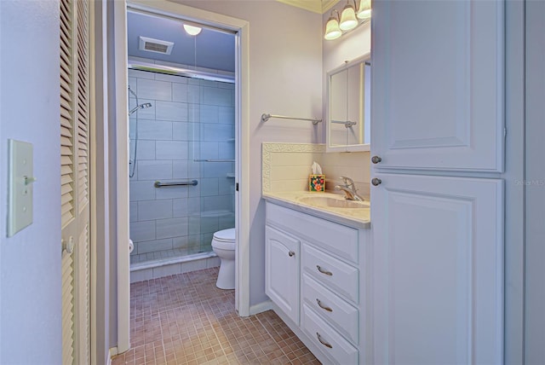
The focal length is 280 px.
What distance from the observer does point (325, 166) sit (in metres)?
2.29

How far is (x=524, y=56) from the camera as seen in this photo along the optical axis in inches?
28.6

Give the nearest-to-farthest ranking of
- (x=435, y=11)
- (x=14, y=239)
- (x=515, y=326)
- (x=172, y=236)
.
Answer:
(x=14, y=239), (x=515, y=326), (x=435, y=11), (x=172, y=236)

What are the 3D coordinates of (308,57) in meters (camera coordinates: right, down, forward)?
(0.29, -0.98, 2.23)

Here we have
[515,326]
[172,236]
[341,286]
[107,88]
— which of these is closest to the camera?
[515,326]

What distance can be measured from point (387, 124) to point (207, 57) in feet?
8.17

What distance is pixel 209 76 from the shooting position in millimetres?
3182

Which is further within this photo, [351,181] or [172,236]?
[172,236]

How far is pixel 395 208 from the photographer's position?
3.48 ft

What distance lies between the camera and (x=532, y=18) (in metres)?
0.71

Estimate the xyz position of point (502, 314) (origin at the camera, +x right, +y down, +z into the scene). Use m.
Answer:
(0.63, 0.36, 0.77)

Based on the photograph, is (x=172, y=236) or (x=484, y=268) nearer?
(x=484, y=268)

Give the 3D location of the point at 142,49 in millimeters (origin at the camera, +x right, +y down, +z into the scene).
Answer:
(-1286, -1320, 2797)

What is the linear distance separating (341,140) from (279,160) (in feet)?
1.57

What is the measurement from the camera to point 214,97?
3316 millimetres

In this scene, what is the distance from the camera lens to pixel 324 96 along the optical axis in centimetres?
228

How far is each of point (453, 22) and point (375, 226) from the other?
73 cm

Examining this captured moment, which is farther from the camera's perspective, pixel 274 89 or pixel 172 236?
pixel 172 236

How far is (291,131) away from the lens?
2178 mm

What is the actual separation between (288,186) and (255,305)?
2.99 ft

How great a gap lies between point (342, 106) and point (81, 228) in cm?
173

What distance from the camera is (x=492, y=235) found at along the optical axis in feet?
2.57

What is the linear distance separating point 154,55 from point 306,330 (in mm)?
2921
